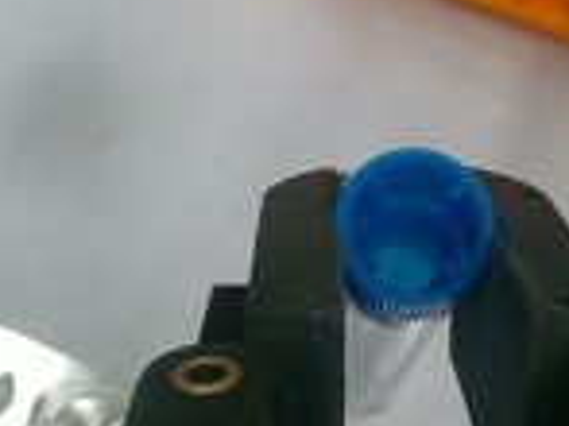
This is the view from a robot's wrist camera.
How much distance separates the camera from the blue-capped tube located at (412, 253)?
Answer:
approx. 10.0 cm
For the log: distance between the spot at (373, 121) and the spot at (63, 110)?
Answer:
approx. 12.4 cm
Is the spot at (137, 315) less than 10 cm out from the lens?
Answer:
no
